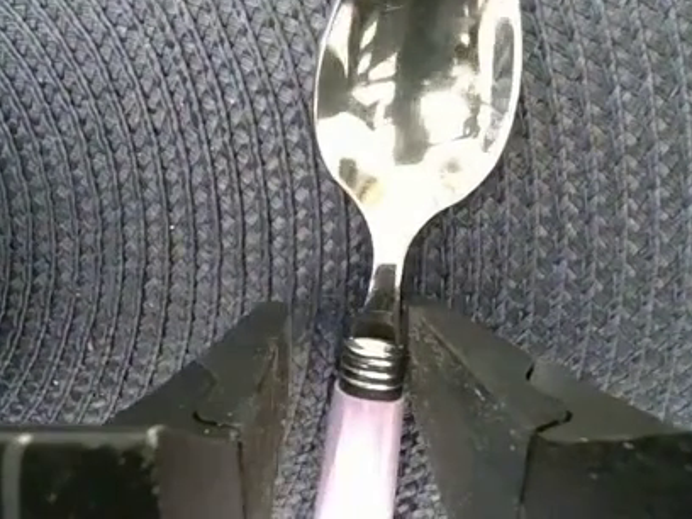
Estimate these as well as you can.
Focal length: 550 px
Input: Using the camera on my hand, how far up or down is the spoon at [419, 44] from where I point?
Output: up: 0.051 m
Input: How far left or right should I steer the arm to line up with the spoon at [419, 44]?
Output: right: 0.009 m
